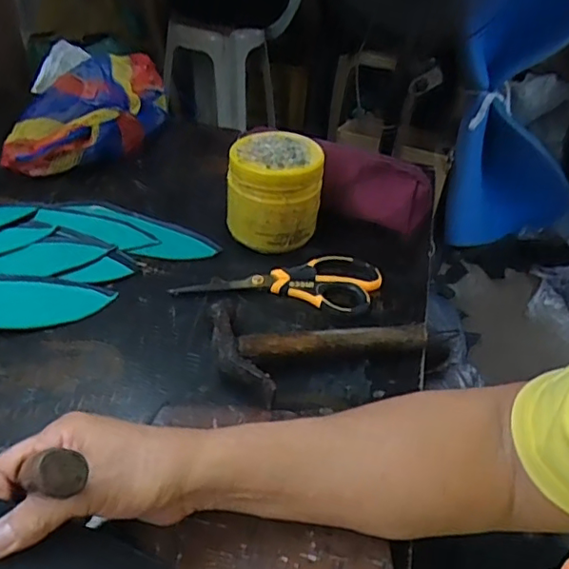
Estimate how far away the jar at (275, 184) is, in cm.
59.4
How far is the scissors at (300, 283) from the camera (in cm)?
56.0
